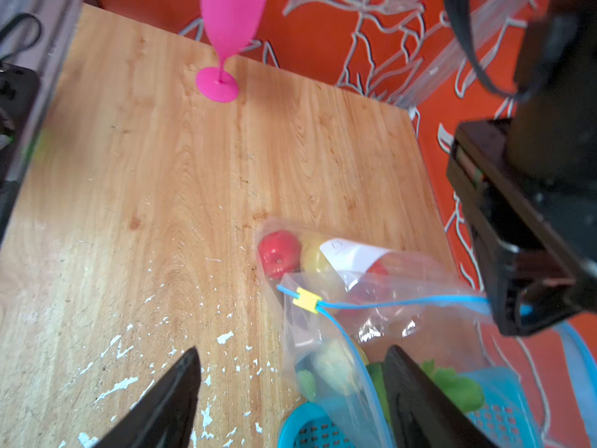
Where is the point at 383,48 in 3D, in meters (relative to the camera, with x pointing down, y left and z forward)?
(-0.382, -0.196, 0.574)

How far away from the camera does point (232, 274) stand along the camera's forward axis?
347mm

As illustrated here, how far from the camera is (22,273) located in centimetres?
25.7

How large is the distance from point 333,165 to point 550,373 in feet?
1.602

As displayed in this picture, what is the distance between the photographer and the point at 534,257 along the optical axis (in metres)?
0.094

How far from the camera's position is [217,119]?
16.58 inches

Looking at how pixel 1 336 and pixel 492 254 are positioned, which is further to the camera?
pixel 1 336

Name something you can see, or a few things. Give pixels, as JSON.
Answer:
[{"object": "red apple", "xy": [278, 252]}, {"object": "yellow slider", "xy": [306, 299]}]

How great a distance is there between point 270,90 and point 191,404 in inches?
20.15

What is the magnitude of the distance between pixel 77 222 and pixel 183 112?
213mm

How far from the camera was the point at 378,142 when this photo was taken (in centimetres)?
58.3

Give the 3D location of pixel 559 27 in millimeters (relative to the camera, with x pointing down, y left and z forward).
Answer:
(-48, -69, 66)

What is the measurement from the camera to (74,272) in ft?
0.902

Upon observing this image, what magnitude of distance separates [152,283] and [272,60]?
51.1cm

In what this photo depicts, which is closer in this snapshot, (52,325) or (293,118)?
(52,325)

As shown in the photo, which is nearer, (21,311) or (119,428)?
(119,428)

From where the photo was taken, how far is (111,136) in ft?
1.113

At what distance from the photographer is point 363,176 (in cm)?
52.3
